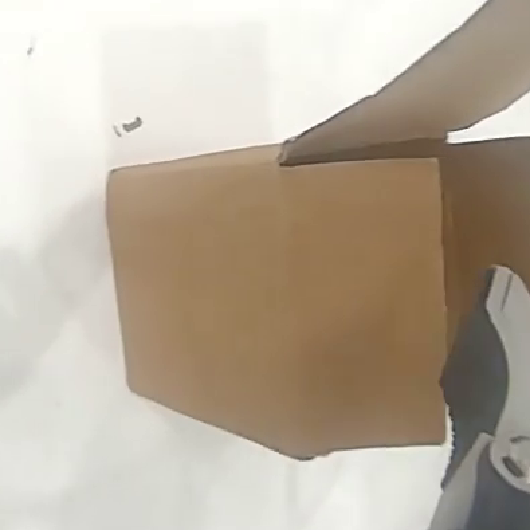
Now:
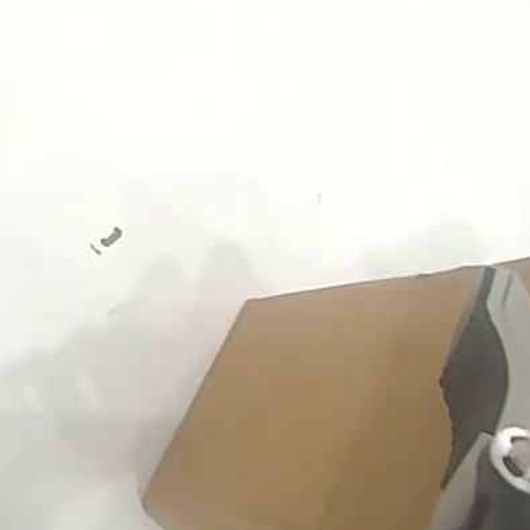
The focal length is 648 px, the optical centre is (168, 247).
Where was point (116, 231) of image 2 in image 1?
[137, 120]
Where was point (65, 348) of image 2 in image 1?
[73, 213]
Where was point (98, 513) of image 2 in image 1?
[73, 366]
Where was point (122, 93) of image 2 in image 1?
[165, 0]
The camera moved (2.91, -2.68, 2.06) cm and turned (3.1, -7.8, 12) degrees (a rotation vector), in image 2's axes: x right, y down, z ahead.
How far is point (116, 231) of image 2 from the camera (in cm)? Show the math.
Same point in image 1: (137, 120)
Lens distortion: small
Corrected for the turn = (137, 120) rotated by (-3.1, 7.8, -12) degrees = (203, 156)
Disparity in x = 203 - 116 = 87 px
Pixels from centre = 203 - 168 = 35 px
Depth = (focal length * move right - pixels from centre * move ahead) / disparity = (648 * 2.91 - 35 * 2.06) / 87 = (1885.68 - 72.1) / 87 = 1813.58 / 87 = 20.8 cm
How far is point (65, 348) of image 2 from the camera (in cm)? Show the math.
Same point in image 1: (73, 213)
Lens distortion: small
Corrected for the turn = (73, 213) rotated by (-3.1, 7.8, -12) degrees = (160, 259)
Disparity in x = 160 - 65 = 95 px
Pixels from centre = 160 - 168 = -8 px
Depth = (focal length * move right - pixels from centre * move ahead) / disparity = (648 * 2.91 - (-8) * 2.06) / 95 = (1885.68 - (-16.48)) / 95 = 1902.16 / 95 = 20.0 cm
